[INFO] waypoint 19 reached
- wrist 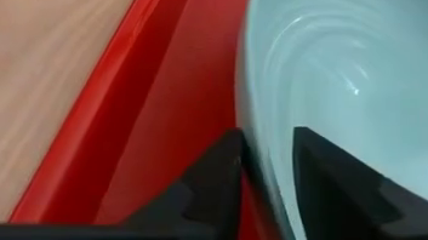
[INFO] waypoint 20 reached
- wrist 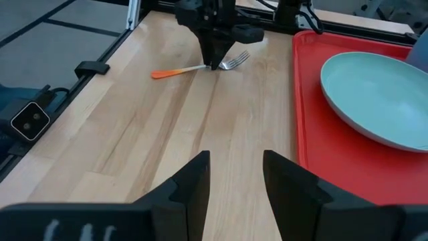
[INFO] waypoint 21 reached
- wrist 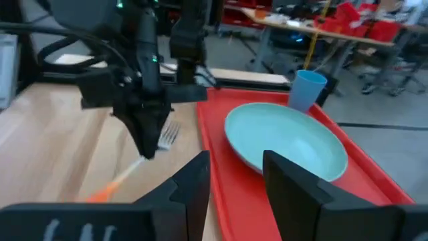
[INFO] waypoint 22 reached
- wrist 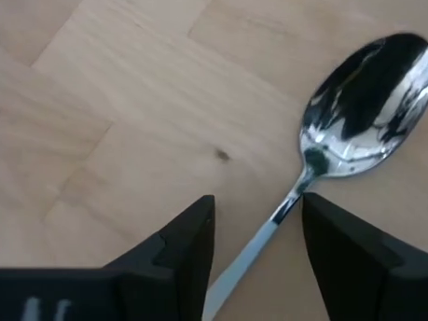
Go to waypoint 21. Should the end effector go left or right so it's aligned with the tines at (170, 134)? Left
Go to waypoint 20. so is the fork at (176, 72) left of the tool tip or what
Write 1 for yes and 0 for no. 1
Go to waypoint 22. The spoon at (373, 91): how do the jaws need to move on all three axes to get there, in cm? 3.7cm to the right / 4.1cm up / 0.2cm forward
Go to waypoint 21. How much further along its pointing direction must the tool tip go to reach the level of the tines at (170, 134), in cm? 30.0cm
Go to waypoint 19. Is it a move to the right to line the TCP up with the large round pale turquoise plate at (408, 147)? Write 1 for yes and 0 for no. 1
